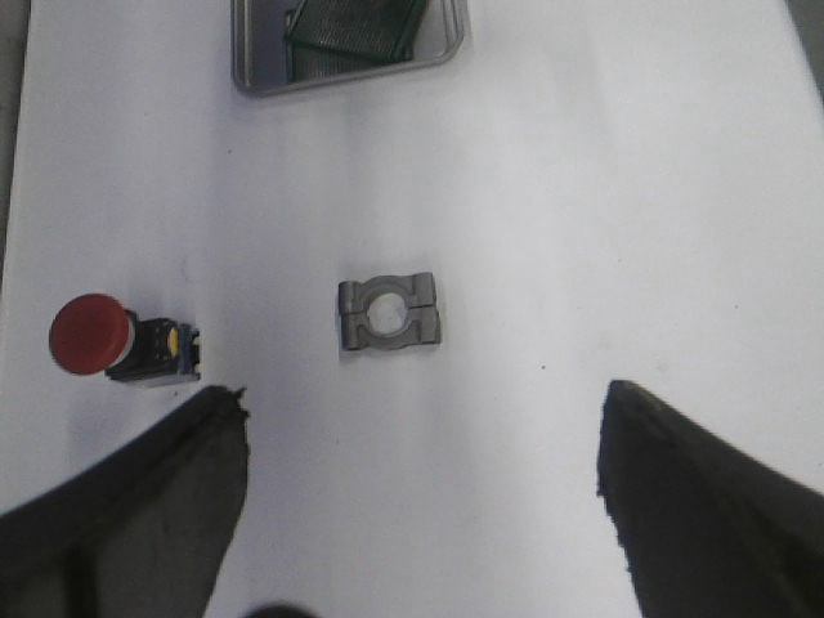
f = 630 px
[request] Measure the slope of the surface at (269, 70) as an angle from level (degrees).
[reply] ~0 deg
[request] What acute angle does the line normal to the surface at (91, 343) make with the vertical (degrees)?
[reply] ~6 deg
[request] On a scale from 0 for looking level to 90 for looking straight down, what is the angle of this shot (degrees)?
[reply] ~73 deg
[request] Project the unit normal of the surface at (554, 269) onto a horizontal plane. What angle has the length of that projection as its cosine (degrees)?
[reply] ~90 deg
